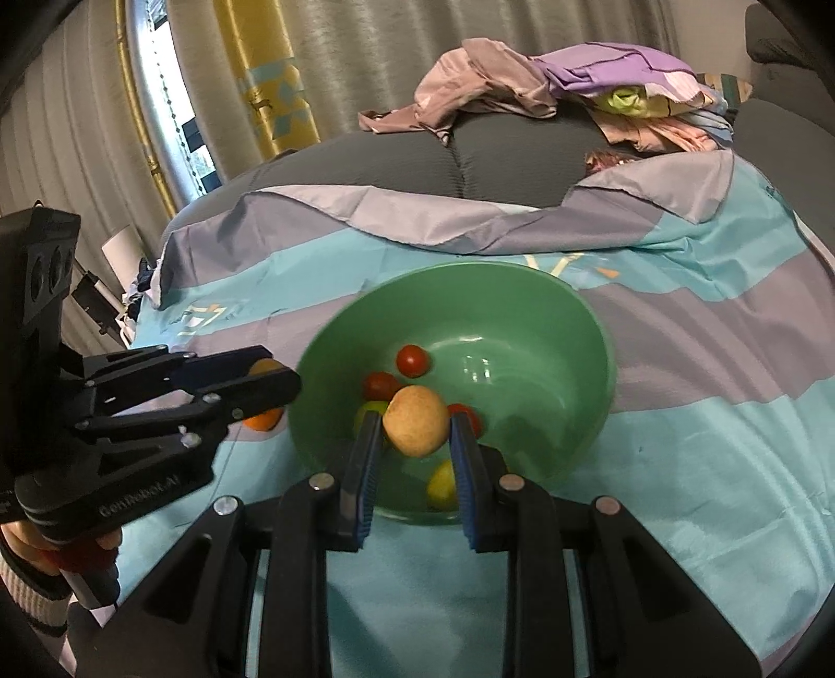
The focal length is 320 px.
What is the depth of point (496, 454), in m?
0.093
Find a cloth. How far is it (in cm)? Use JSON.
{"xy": [482, 76], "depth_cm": 38.4}
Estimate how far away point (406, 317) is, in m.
0.280
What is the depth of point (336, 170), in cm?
50.5
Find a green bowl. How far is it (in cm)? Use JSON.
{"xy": [517, 347], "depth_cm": 25.9}
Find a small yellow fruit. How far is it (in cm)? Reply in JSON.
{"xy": [442, 497], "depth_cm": 16.5}
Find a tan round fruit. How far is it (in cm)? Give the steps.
Pixel: (416, 420)
Endpoints: (393, 398), (441, 445)
Size in pixels = √((441 - 393)² + (445 - 398)²) = 67 px
Actual size ≈ 2.4 cm
Distance = focal length · actual size / size in pixels = 320 · 2.4 / 67 = 11.5 cm
